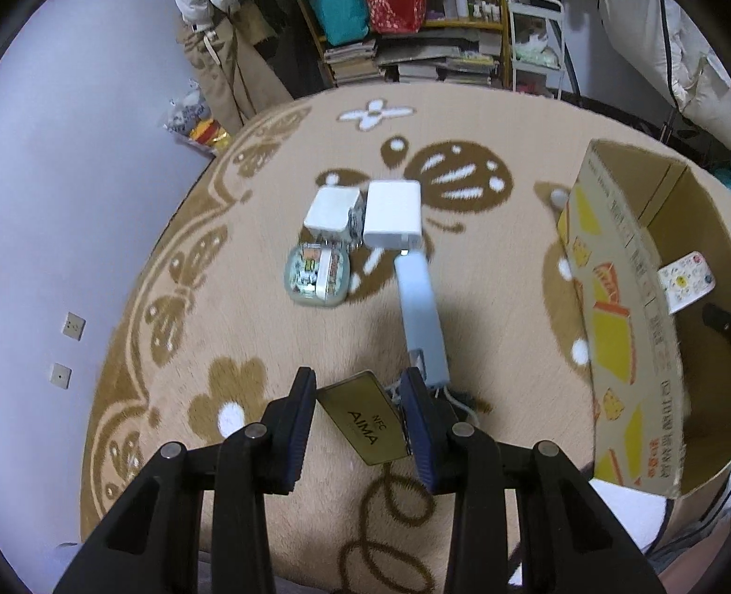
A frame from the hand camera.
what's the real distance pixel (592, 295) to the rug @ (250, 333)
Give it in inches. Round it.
12
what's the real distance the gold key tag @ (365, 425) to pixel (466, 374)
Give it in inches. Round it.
5
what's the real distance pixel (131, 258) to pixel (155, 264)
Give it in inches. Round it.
32
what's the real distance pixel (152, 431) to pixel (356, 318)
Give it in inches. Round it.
11
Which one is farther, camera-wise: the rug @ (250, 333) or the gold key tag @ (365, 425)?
rug
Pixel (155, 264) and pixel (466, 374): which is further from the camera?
pixel (155, 264)
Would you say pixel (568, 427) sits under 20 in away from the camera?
yep
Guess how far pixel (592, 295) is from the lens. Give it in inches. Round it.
7
